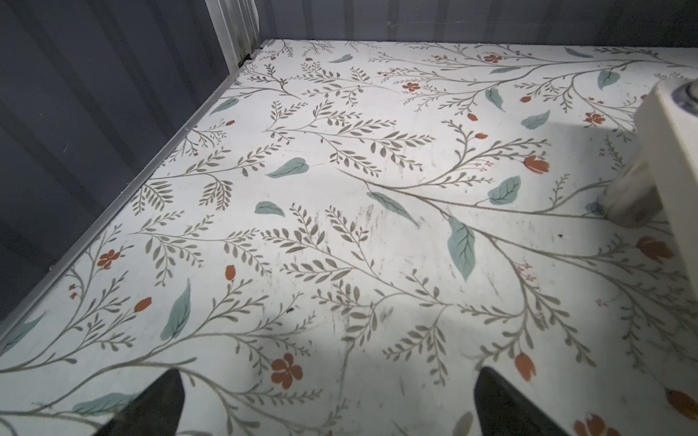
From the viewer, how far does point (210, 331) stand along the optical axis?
0.488 ft

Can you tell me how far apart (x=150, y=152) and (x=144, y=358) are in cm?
24.6

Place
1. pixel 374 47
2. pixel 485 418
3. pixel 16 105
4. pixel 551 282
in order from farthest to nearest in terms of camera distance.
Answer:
pixel 374 47, pixel 16 105, pixel 551 282, pixel 485 418

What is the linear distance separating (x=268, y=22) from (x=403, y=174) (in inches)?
13.28

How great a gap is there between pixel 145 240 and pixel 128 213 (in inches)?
1.34

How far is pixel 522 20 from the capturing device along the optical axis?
34.0 cm

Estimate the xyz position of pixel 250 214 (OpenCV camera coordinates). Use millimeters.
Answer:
(-68, -2, 196)

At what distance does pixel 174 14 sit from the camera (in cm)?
31.5

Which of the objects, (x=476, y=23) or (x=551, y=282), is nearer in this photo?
(x=551, y=282)

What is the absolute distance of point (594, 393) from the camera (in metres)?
0.129

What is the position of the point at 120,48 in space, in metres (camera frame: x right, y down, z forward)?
(-0.217, -0.150, 0.261)

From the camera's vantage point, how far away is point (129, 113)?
0.918 feet

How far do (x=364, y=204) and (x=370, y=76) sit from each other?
158mm

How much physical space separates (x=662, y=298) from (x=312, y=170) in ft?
0.667

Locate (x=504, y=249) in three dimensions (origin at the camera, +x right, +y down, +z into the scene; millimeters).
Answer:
(87, 17, 172)

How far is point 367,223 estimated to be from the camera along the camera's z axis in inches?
7.37

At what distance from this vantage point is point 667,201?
0.122m

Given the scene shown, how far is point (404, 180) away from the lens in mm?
208

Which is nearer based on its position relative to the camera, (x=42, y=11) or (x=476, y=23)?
(x=42, y=11)

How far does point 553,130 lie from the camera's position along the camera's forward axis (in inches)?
9.14

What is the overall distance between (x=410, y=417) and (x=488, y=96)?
243 mm

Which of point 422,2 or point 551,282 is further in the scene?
point 422,2

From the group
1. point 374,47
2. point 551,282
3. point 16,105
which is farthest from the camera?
point 374,47
